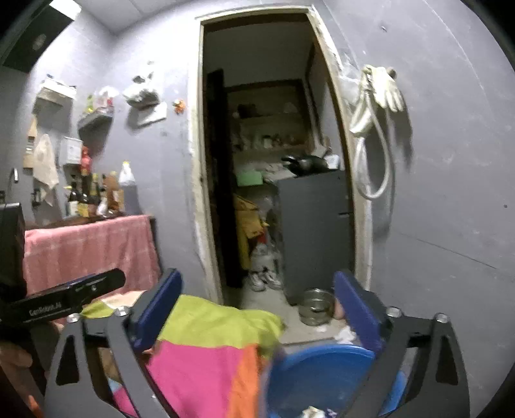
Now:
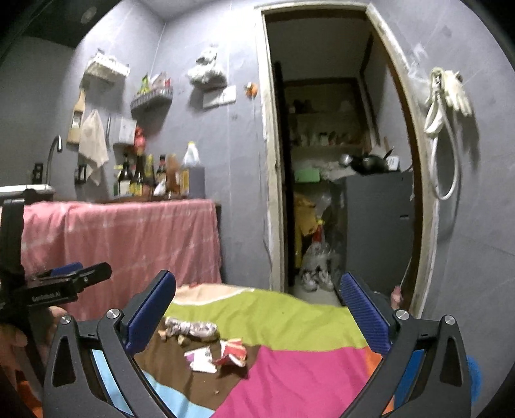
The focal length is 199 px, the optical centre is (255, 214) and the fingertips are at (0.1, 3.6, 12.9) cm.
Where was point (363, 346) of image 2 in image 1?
[243, 347]
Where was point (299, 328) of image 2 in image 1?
[198, 327]
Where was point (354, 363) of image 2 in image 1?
[229, 361]
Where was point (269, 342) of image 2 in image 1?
[172, 338]
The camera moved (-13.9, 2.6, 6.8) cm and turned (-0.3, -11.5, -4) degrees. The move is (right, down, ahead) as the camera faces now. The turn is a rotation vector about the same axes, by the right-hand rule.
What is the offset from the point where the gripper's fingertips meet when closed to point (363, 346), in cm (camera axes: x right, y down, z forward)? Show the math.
Match in image 1: (243, 347)
Lens distortion: too large to triangulate
Depth by eye ≈ 21.0 cm
Right of the camera ≈ 15.9 cm
Down from the camera ≈ 19.5 cm
From the fingertips = (right, down, depth) − fingertips = (15.9, 19.5, 21.0) − (0.1, 3.6, 12.9) = (15.8, 15.9, 8.1) cm
If I closed now, would that point be between the fingertips? no
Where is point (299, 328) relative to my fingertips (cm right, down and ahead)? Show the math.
Match in image 1: (198, 327)
Lens distortion: too large to triangulate
Depth by eye ≈ 30.2 cm
Right of the camera ≈ 7.7 cm
Down from the camera ≈ 20.2 cm
From the fingertips = (right, down, depth) − fingertips = (7.7, 20.2, 30.2) − (0.1, 3.6, 12.9) = (7.6, 16.6, 17.3) cm
If I closed now, would that point be between the fingertips? no
